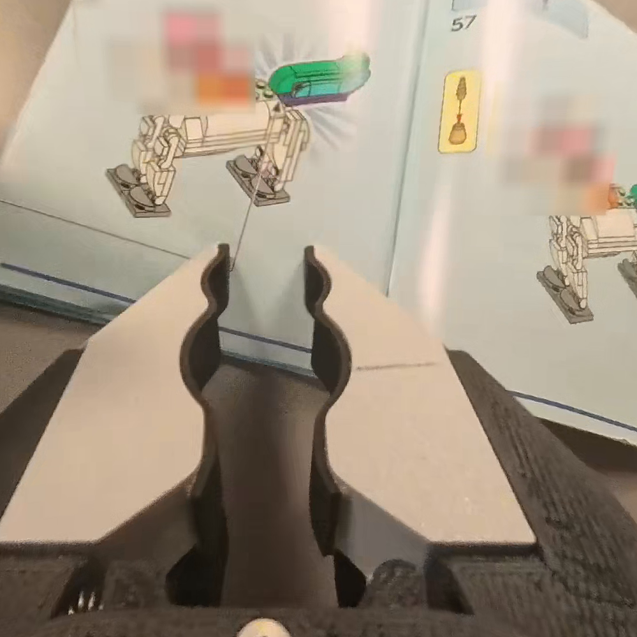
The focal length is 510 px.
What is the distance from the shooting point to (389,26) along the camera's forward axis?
18.7cm

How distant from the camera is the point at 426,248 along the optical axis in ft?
0.54

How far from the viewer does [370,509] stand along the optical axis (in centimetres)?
7.0

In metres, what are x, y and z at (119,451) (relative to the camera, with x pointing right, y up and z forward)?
(-0.030, -0.019, 0.074)

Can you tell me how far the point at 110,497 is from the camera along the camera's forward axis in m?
0.07

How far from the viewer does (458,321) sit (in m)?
0.16

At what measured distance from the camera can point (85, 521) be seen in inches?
2.55

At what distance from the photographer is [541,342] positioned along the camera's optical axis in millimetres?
172

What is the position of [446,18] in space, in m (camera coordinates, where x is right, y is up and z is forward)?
(0.048, 0.115, 0.196)

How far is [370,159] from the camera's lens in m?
0.17

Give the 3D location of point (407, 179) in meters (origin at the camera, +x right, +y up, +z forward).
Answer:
(0.028, 0.045, 0.168)

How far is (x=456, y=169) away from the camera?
173 mm

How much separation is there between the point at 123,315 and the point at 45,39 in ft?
0.40
